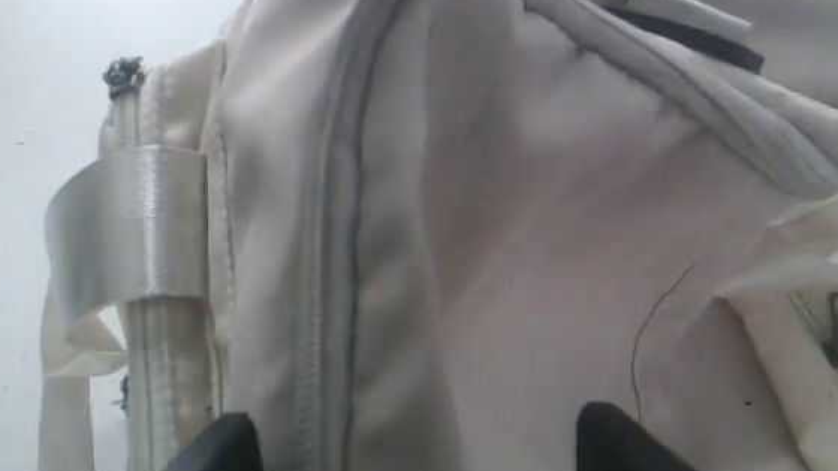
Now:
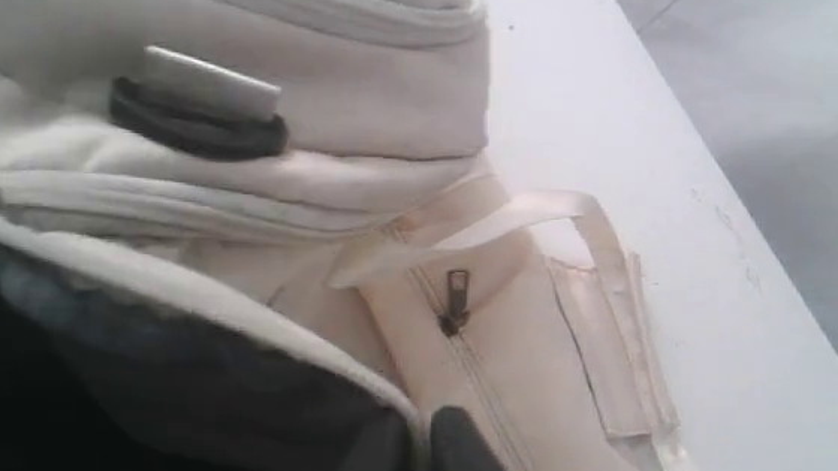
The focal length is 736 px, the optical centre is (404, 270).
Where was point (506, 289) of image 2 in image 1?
out of view
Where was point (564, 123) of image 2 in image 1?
out of view
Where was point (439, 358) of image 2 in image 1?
[826, 389]
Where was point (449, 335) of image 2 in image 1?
[837, 366]
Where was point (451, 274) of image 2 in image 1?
[833, 298]
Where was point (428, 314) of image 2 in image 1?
[810, 340]
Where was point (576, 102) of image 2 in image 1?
out of view
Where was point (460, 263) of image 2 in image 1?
out of view
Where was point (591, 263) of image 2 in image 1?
out of view
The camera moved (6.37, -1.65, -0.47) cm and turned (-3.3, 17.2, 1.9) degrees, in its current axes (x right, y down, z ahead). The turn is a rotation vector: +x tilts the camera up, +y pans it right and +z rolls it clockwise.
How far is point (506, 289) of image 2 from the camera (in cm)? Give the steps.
Match in image 1: out of view, so can't triangulate
Depth ~ 39.8 cm
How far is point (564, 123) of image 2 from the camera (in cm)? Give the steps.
Match in image 1: out of view, so can't triangulate
Depth ~ 51.6 cm
